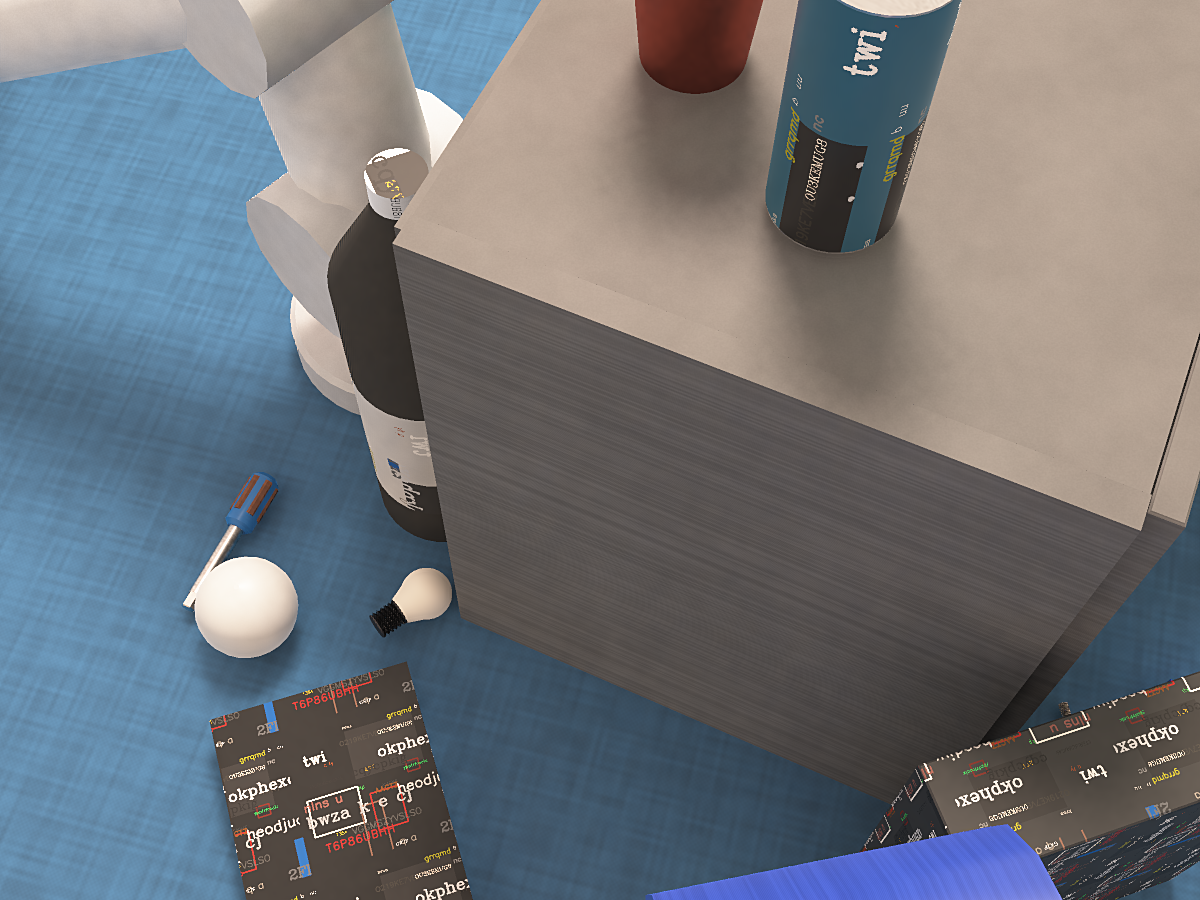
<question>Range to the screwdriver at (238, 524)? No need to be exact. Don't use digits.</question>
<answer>Nine hundred thirty-one millimetres.</answer>
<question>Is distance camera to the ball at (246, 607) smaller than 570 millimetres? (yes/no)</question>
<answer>No.</answer>
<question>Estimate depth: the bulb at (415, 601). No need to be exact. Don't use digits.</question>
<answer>Eight hundred ninety-six millimetres.</answer>
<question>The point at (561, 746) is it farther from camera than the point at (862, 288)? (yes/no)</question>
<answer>Yes.</answer>
